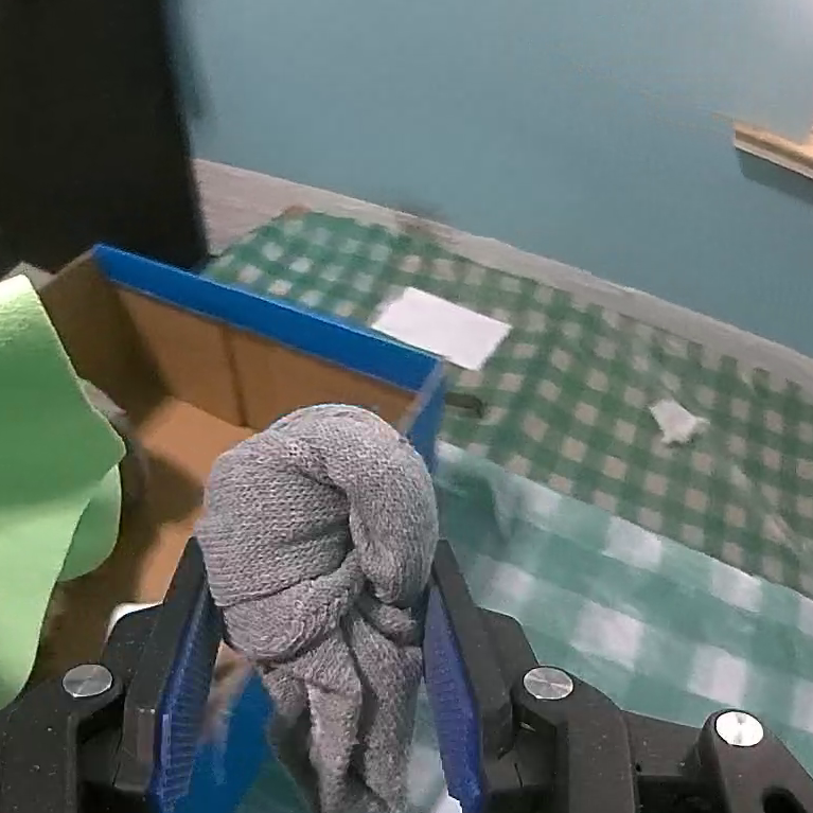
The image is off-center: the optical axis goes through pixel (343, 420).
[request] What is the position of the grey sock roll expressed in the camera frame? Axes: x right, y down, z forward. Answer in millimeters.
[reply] [0, 20, 100]
